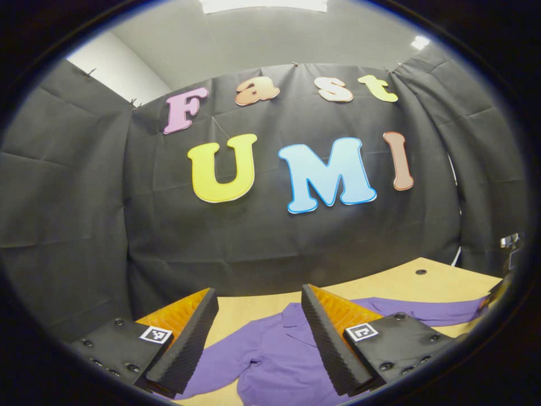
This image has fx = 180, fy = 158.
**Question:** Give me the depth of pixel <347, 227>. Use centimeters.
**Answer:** Its depth is about 69.3 centimeters.

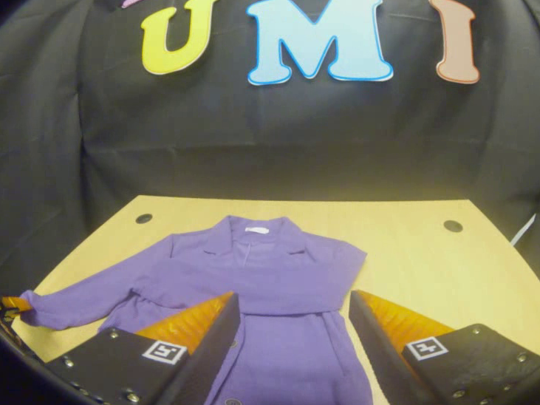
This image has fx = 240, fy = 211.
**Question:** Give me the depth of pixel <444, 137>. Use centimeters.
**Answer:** Its depth is about 47.5 centimeters.

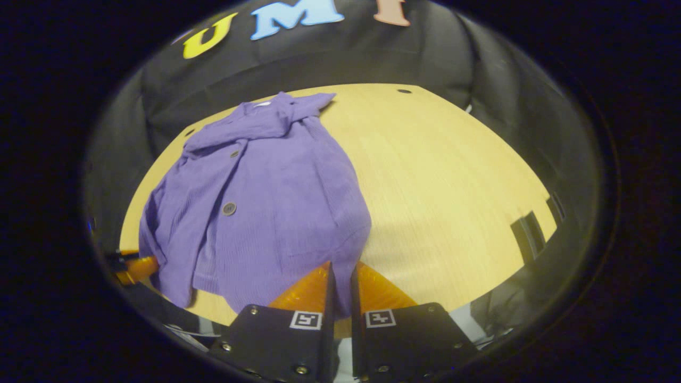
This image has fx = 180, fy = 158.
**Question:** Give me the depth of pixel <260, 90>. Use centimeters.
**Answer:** Its depth is about 51.3 centimeters.

